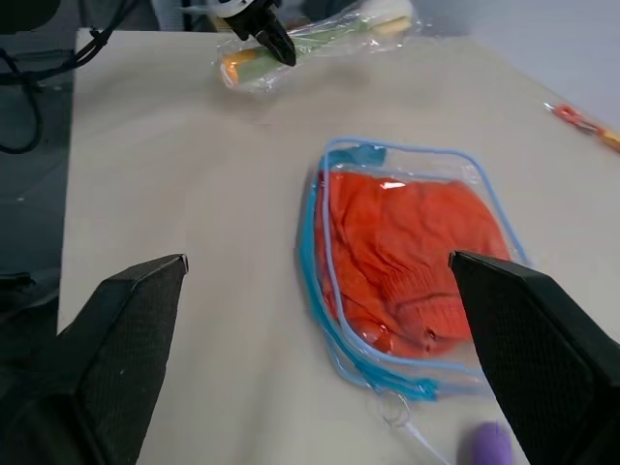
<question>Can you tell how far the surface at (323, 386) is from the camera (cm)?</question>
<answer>about 25.9 cm</answer>
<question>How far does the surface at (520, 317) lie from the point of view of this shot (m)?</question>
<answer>about 0.070 m</answer>
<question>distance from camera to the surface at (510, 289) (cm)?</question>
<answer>about 7.4 cm</answer>
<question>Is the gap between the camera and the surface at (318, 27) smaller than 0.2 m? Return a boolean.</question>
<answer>false</answer>
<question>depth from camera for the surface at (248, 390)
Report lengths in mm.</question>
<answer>about 252 mm</answer>
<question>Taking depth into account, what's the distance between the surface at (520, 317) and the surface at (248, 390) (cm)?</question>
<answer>about 21.7 cm</answer>
